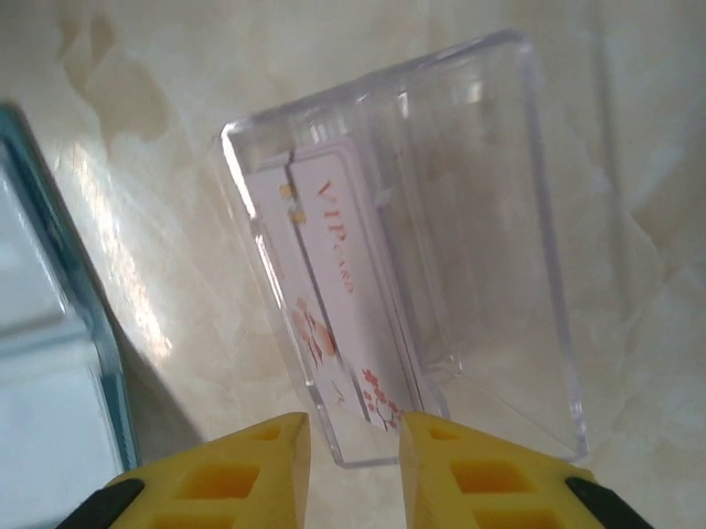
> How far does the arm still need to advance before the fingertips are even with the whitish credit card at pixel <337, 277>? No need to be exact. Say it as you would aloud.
Four centimetres.
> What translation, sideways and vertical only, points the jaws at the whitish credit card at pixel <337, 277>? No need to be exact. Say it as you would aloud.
Zero centimetres to the left, two centimetres up.
